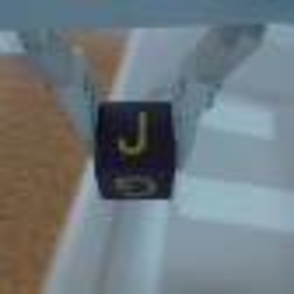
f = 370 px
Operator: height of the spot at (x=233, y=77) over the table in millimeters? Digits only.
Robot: 31
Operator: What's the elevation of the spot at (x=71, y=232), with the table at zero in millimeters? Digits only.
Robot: 101
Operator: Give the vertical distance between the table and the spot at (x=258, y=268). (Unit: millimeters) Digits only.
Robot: 0
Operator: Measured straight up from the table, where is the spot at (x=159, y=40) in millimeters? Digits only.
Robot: 77
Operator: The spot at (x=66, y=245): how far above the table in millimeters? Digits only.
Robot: 101
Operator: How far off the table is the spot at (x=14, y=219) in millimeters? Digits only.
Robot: 0
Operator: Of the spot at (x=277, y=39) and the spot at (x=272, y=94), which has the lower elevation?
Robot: spot at (x=272, y=94)
